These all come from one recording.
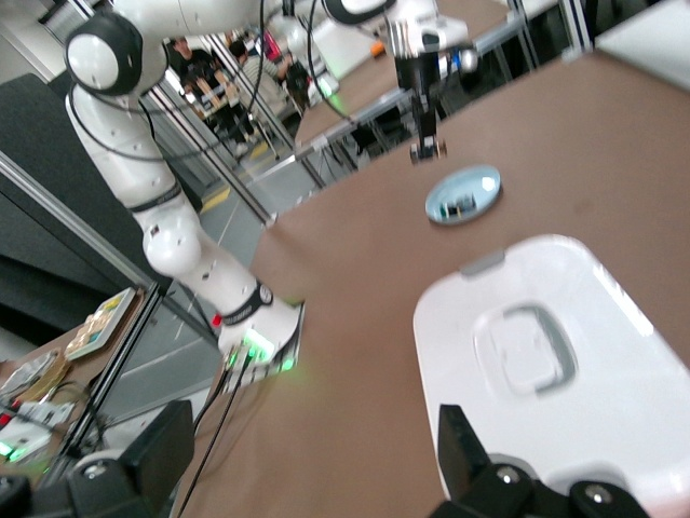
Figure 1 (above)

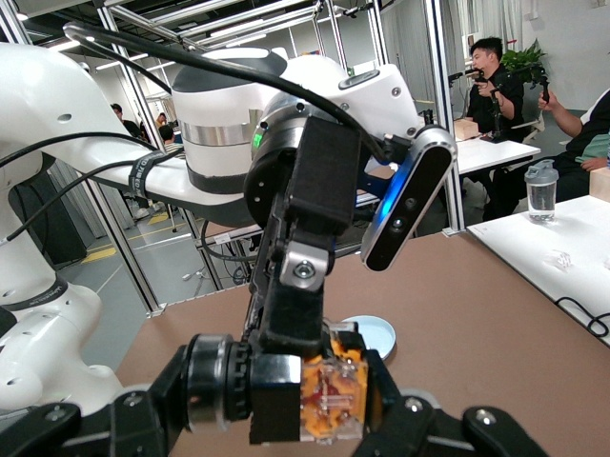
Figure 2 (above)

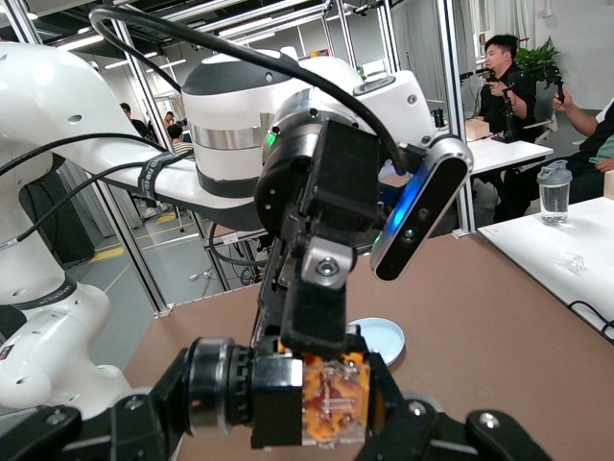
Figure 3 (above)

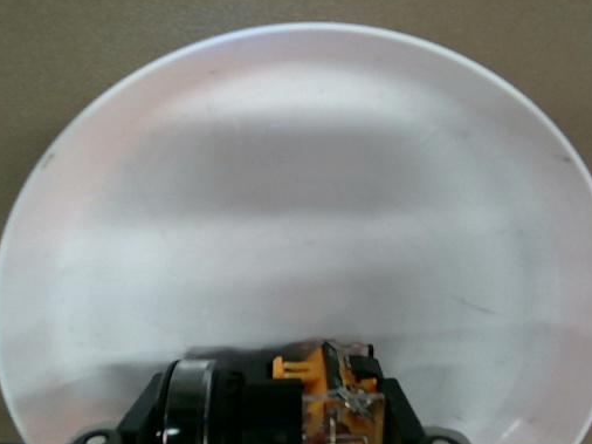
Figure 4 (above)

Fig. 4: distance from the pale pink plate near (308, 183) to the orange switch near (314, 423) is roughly 70 mm
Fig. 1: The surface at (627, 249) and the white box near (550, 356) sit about 326 mm from each other.
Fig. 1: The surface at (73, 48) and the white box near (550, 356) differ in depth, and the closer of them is the white box near (550, 356).
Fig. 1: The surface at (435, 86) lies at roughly 628 mm from the camera.
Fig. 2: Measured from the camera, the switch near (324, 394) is 130 mm away.
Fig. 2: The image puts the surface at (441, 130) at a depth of 219 mm.
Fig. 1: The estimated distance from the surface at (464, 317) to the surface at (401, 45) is 392 mm.
